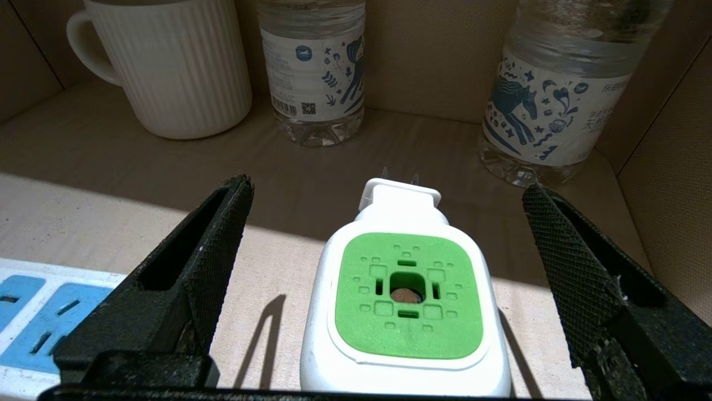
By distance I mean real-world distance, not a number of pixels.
The estimated distance from the spot at pixel 588,206 to the spot at pixel 540,293 is 8.4 centimetres.
Compared with the spot at pixel 540,293, the spot at pixel 588,206 is farther from the lens by 4.2 centimetres.
